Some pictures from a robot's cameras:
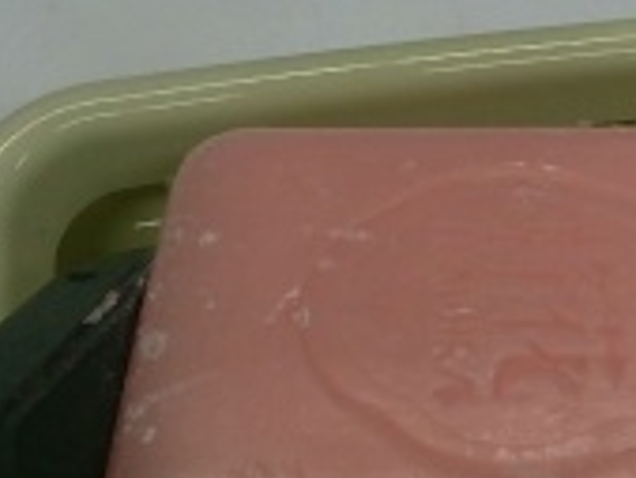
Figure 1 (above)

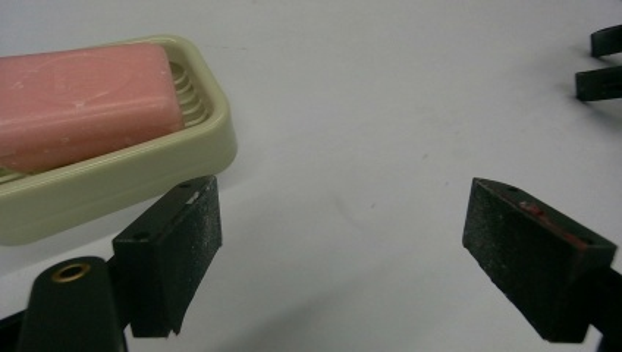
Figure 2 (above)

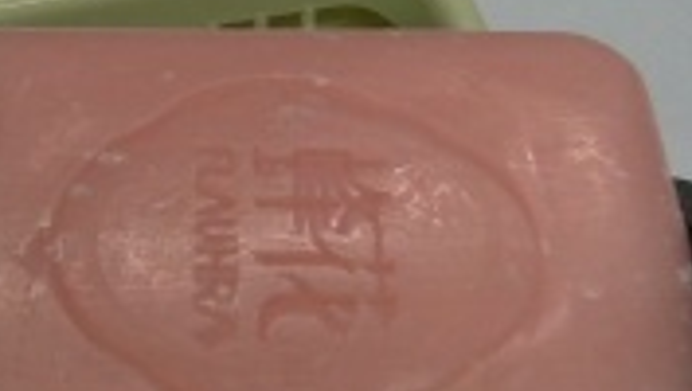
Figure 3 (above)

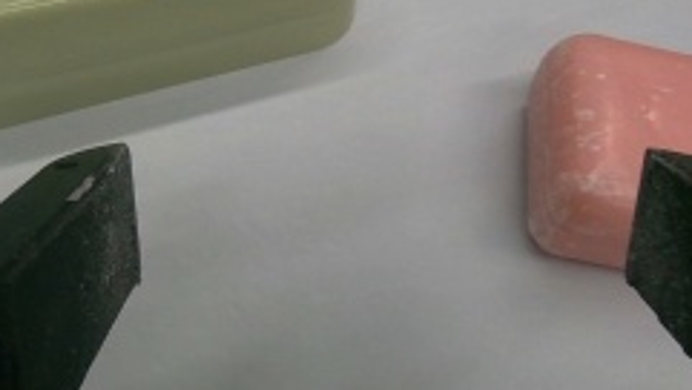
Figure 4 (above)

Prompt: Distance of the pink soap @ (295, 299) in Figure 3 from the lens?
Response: 0.065m

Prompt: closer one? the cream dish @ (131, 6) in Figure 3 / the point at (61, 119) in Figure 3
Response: The point at (61, 119) in Figure 3

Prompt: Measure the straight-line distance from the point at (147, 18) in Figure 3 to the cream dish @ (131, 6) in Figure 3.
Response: 0.004m

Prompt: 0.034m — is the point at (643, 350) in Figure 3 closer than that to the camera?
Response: No

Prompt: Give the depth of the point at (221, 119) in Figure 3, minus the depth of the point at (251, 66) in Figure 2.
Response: -0.160m

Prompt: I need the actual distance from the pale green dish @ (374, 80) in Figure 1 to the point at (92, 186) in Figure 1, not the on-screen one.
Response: 0.040m

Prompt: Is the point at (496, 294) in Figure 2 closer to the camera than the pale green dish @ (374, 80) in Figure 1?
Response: No

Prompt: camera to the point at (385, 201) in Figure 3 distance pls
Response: 0.070m

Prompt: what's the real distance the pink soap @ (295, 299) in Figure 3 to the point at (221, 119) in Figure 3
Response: 0.017m

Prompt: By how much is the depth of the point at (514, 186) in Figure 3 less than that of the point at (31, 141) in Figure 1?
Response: 0.032m

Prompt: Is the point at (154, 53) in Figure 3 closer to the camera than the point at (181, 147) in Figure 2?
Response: Yes

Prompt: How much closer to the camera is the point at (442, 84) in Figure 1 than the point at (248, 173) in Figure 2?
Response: 0.070m

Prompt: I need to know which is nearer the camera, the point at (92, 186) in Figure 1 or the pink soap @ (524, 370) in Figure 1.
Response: The pink soap @ (524, 370) in Figure 1

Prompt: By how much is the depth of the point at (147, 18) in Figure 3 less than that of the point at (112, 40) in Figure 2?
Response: 0.077m

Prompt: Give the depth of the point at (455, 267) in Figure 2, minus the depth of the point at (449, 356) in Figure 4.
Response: 0.029m

